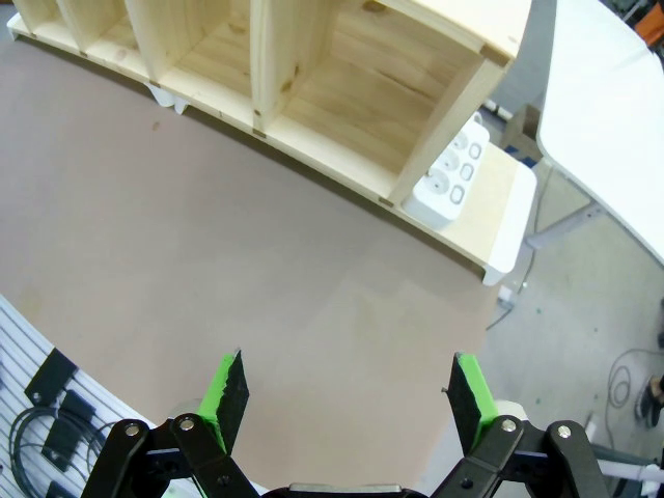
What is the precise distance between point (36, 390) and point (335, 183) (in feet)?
2.09

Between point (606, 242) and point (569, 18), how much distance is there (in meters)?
1.38

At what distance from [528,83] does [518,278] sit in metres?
0.98

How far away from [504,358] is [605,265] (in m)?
0.92

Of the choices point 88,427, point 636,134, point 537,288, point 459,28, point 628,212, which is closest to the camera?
point 459,28

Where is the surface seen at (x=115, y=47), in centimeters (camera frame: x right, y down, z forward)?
(-35.4, -34.3, 47.1)

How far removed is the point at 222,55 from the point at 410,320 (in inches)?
18.66

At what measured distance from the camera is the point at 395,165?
48.3cm

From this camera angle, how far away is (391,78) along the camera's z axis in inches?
20.18

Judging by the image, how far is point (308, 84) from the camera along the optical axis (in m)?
0.50

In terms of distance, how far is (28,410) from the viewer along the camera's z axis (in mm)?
475

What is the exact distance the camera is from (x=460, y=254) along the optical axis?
54.4cm

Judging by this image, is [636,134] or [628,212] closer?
[628,212]

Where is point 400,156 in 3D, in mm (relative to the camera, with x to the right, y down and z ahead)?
(92, -137, 489)

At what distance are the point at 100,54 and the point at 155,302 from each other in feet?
1.37

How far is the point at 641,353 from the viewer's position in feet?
5.29

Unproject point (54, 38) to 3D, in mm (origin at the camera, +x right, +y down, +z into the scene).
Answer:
(-510, -401, 461)

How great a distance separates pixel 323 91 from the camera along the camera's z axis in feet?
1.64

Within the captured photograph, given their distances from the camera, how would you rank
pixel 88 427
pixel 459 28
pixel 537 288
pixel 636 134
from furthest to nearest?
pixel 537 288 → pixel 636 134 → pixel 88 427 → pixel 459 28

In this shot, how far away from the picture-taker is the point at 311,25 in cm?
38.9

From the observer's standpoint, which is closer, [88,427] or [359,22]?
[359,22]

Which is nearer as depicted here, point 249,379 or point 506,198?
point 249,379

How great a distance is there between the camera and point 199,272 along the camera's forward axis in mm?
475
